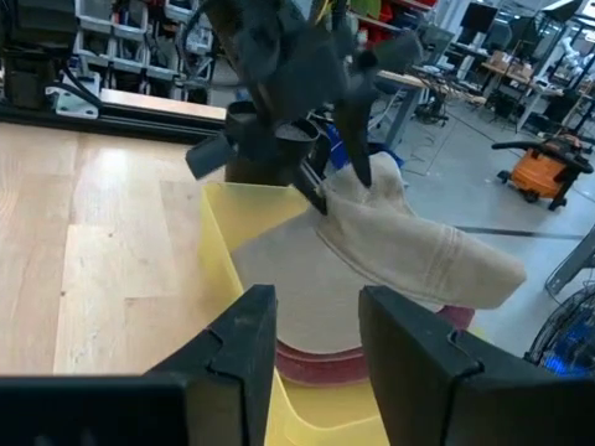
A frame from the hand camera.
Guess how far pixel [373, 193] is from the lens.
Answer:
31.1cm
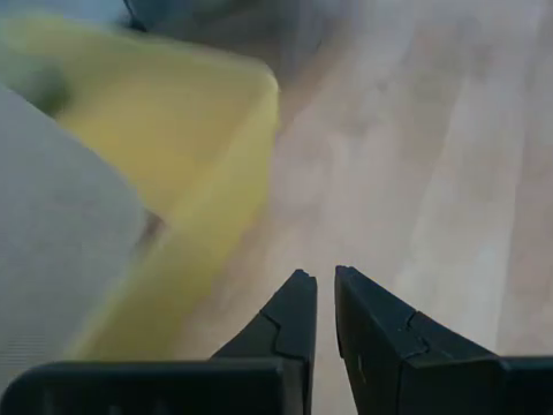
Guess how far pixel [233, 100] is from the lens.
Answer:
19.0cm
